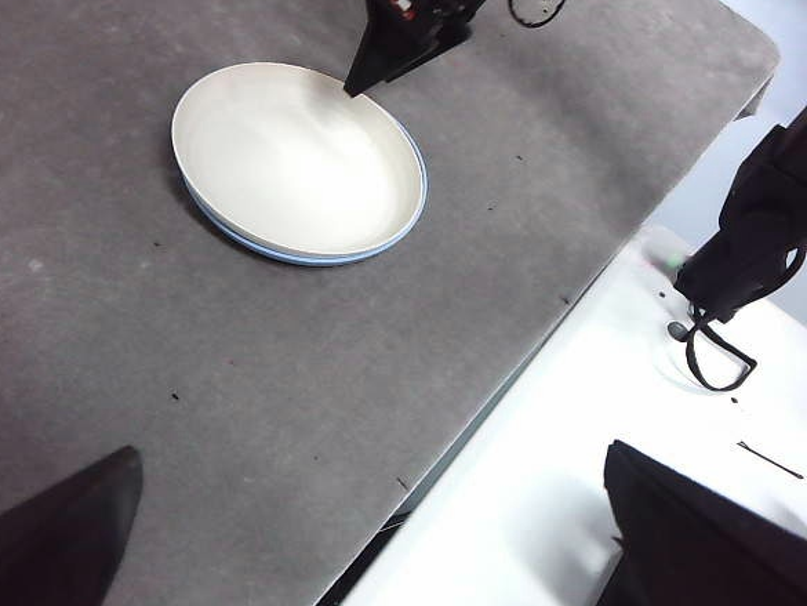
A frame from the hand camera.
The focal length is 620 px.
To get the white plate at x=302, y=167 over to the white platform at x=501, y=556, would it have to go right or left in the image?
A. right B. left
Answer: A. right
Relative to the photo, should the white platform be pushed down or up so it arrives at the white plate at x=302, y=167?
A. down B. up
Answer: B. up
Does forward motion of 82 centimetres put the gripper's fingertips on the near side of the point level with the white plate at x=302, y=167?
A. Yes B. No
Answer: B. No
